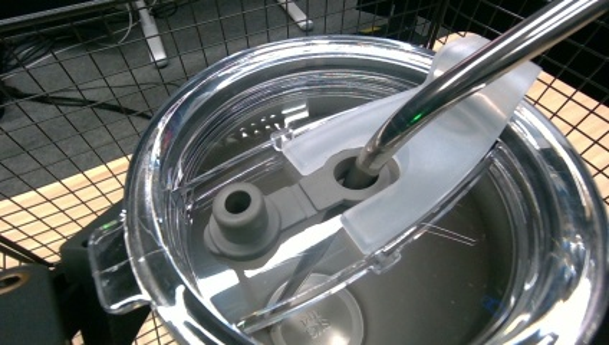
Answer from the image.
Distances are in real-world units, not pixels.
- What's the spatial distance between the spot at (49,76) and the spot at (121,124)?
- 0.52 metres
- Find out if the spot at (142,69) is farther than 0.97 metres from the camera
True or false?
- True
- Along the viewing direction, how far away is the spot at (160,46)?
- 1.50 metres
